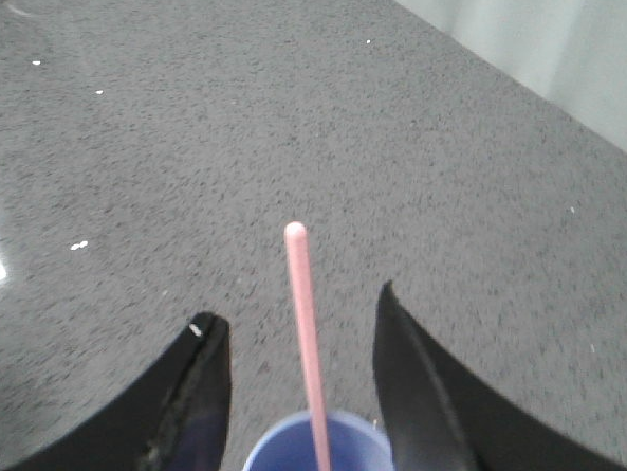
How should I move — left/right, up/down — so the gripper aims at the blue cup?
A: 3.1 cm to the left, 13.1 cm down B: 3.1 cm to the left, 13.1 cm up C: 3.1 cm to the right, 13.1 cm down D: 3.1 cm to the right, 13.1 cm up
C
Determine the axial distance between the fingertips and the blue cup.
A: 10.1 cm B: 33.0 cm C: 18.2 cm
A
